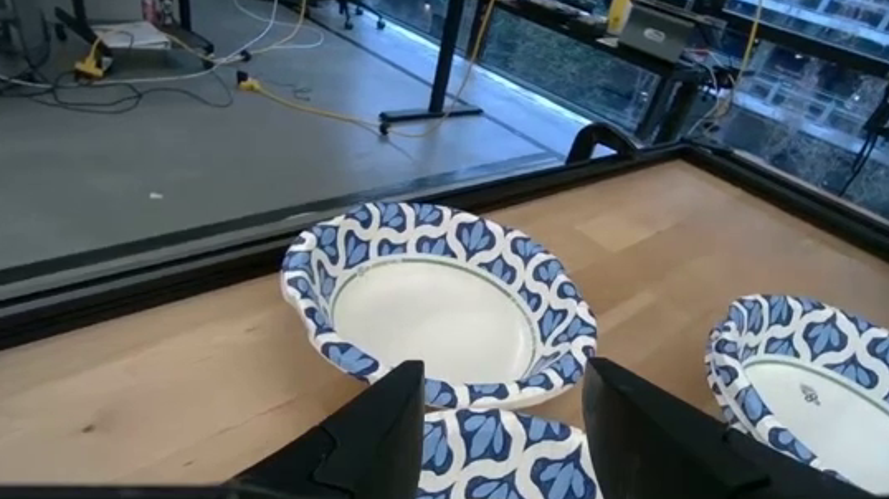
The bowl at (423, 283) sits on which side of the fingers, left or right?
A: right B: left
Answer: B
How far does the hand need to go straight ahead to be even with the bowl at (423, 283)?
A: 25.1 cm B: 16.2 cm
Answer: A
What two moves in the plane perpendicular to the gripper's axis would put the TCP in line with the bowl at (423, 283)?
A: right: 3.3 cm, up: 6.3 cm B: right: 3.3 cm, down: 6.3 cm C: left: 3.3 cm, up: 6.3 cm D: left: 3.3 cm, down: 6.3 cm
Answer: D
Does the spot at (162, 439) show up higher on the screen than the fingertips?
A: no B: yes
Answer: A
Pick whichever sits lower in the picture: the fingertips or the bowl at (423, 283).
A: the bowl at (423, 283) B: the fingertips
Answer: B
